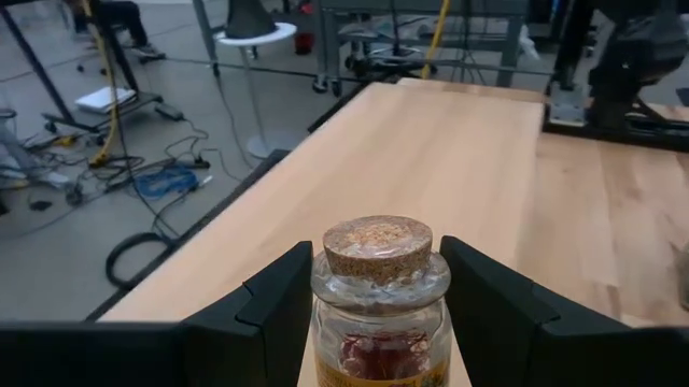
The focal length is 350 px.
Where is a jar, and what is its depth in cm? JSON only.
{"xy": [381, 327], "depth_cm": 8.3}
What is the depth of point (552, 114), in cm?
60.4
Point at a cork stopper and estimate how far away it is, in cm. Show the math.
Location: (377, 246)
Endpoints: (325, 250), (430, 250)
Size in pixels = 430 - 325 = 105 px
True size ≈ 2.6 cm
Distance = focal length · true size / size in pixels = 350 · 2.6 / 105 = 8.7 cm
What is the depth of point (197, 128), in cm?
245.2
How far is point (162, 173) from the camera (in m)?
2.015
